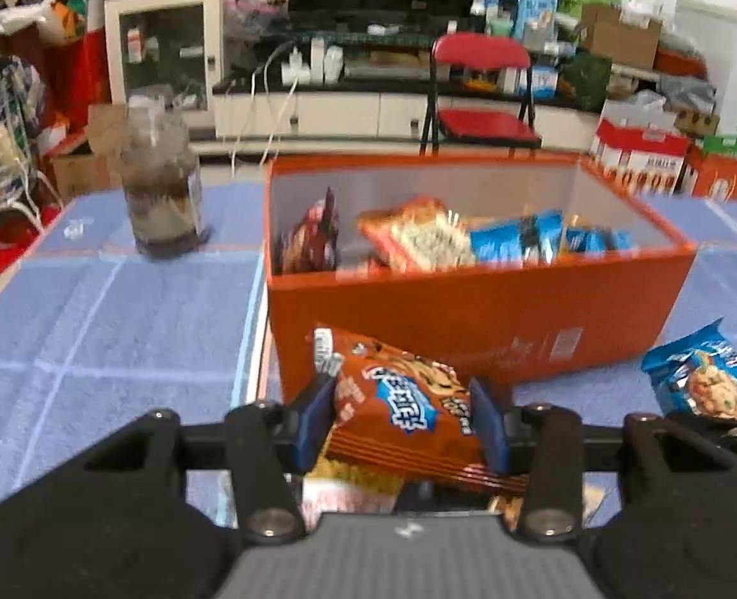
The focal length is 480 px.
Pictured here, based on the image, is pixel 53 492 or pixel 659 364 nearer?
pixel 53 492

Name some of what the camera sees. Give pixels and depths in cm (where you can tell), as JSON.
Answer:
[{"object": "blue-covered table", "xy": [79, 329], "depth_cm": 35.3}, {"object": "orange box", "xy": [473, 305], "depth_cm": 26.1}, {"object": "orange-brown cookie packet", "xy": [398, 409]}]

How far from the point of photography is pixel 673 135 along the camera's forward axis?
135.4cm

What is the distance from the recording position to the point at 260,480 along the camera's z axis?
0.07m

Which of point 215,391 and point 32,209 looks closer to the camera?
point 215,391

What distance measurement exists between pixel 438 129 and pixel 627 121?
2.456 feet

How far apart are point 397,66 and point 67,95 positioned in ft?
4.13

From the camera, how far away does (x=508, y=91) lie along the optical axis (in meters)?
1.50

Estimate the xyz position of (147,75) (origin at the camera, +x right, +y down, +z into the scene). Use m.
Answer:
(-0.883, -0.847, 1.554)

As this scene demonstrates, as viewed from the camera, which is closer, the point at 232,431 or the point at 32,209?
the point at 232,431

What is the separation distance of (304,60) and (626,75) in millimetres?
1218

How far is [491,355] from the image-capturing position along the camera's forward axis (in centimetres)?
29.2

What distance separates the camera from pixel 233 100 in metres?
1.48

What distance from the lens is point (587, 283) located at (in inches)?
10.60

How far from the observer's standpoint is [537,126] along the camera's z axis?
1503mm

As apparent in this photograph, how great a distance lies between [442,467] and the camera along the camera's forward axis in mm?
135

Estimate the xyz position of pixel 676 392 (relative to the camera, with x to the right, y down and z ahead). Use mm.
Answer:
(148, 48, 193)

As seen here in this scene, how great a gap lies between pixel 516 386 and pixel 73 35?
6.015ft
